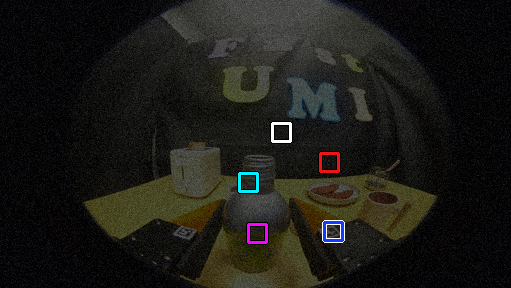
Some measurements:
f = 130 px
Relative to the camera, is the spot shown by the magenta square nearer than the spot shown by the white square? yes
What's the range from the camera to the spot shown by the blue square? 6.4 cm
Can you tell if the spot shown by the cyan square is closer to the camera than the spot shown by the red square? yes
